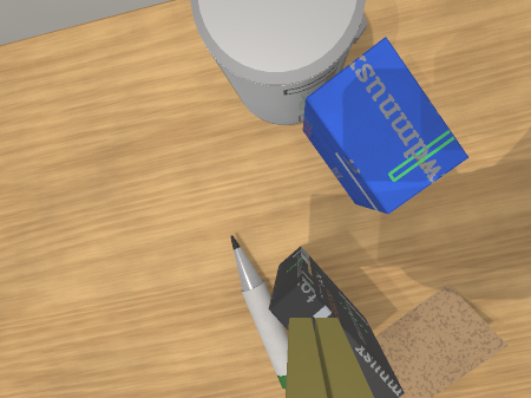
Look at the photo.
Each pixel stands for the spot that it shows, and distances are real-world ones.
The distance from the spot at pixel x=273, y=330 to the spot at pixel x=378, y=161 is 15 centimeters.
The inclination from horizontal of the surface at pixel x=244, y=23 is 0 degrees.
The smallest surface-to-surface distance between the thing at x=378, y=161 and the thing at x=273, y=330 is 9 centimeters.
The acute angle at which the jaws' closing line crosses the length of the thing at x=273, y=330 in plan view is 68 degrees.
